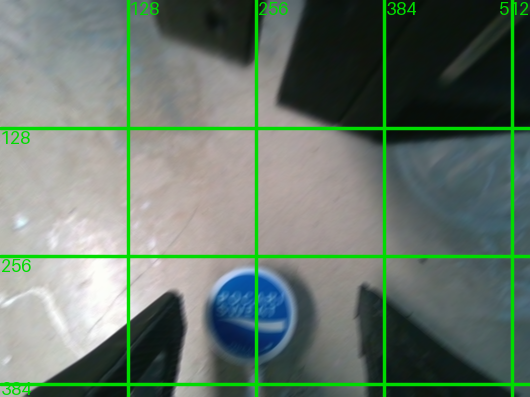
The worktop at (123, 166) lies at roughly 5 inches from the camera.
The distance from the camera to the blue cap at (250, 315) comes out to 4 inches.
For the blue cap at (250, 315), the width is 1 inch.
